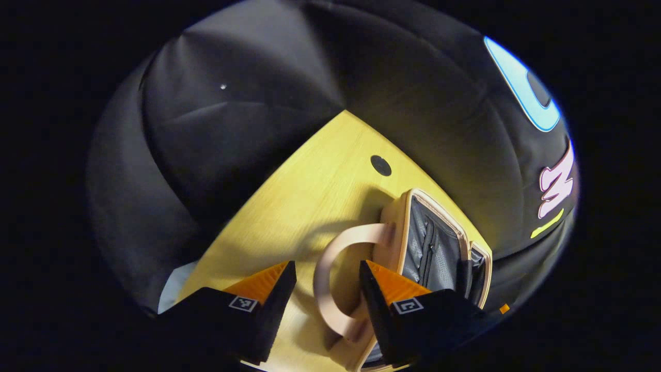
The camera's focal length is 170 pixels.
What's the depth of the point at x=444, y=138 in this frame, in mm? Answer in a sentence.
Answer:
The distance between the camera and the point at x=444, y=138 comes out to 289 millimeters.
What's the length of the vector from the point at x=444, y=138 to the point at x=256, y=301, in mm? Answer in a sentence.
Answer:
The segment joining the point at x=444, y=138 and the point at x=256, y=301 has a length of 423 millimeters.
Tell me the distance from the viewpoint to the point at x=400, y=168. Use mm. Answer in a sentence.
Answer:
The camera sees the point at x=400, y=168 at a depth of 357 millimeters.
